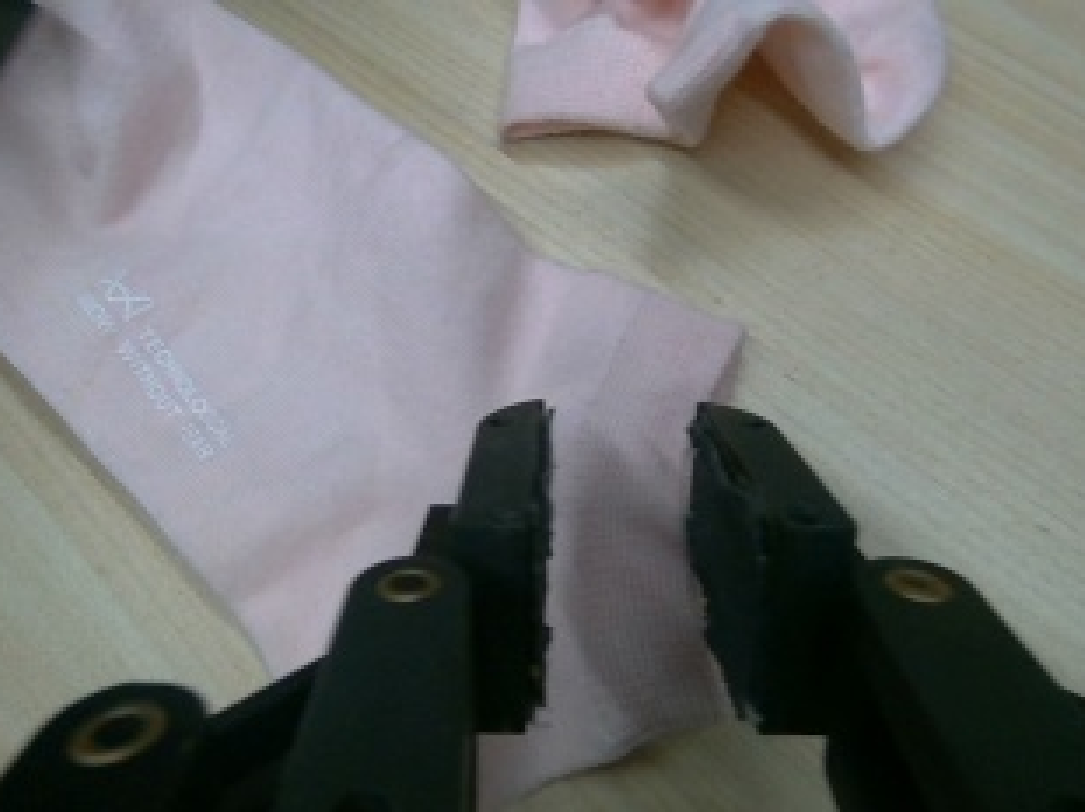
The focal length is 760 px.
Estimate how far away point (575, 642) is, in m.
0.10
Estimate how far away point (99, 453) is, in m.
0.13
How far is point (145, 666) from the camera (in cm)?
12.4
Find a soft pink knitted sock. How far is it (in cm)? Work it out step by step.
Location: (624, 64)
Endpoints: (509, 75), (943, 75)
Size in the image = 943 - 509 = 434 px
Actual size ≈ 7.9 cm
Distance = focal length * actual size / size in the image = 760 * 7.9 / 434 = 13.8 cm
